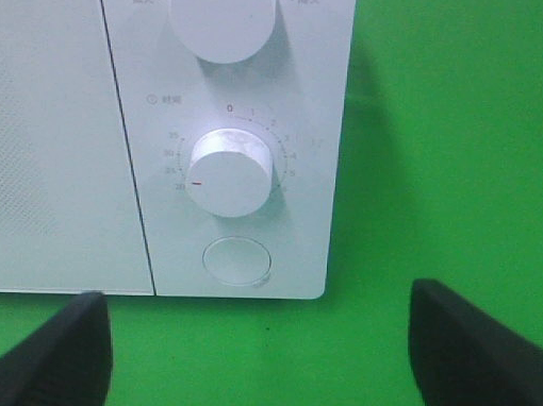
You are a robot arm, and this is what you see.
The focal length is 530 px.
[INFO] the point at [230, 133] z-depth: 22.3 cm.
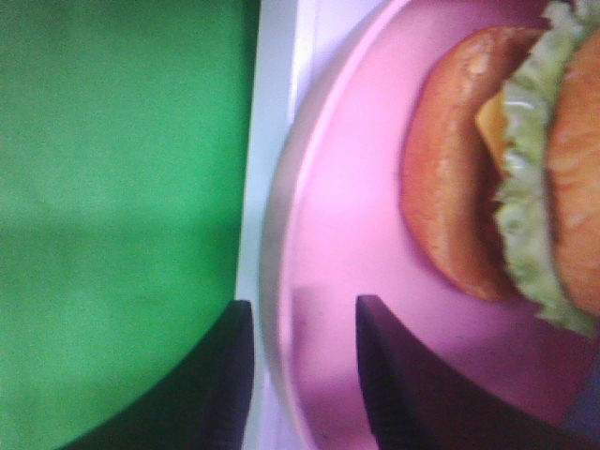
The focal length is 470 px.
[INFO] the point at [41, 108] z-depth: 16.0 cm.
